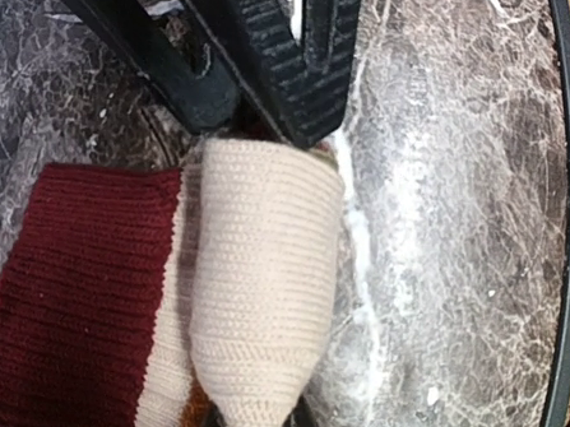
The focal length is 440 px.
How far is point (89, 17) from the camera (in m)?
0.09
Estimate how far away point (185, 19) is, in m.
0.13
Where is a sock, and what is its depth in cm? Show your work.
Pixel: (269, 196)
Opposite edges: (193, 307), (330, 317)
Size in the image = √((330 − 193)² + (317 − 307)²) = 137 px
Physical size ≈ 2.8 cm
Distance from the camera = focal length × physical size ÷ size in the image = 440 × 2.8 ÷ 137 = 9.0 cm
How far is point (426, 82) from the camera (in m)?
0.13
